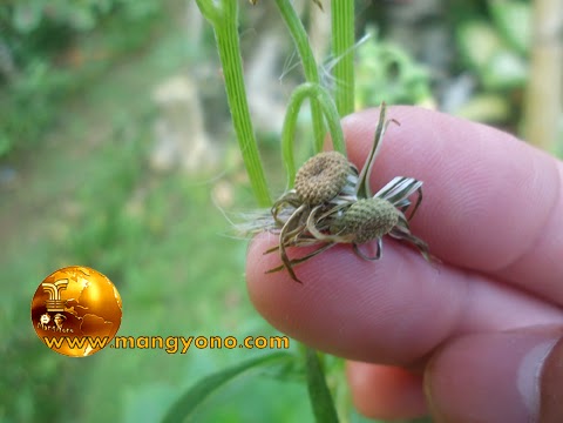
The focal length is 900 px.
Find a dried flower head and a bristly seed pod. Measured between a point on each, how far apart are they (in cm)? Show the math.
Dried flower head: pixel (343, 207), depth ≈ 11.2 cm
Bristly seed pod: pixel (366, 220), depth ≈ 11.2 cm
Difference in the image plane ≈ 0.3 cm
Depth difference = 11.2 - 11.2 = 0.0 cm
Straight-line distance = sqrt(difference in the image plane^2 + depth difference^2) = sqrt(0.3^2 + 0.0^2) = 0.3 cm
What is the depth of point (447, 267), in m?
0.138
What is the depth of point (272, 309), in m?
0.123
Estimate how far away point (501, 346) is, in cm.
13.4
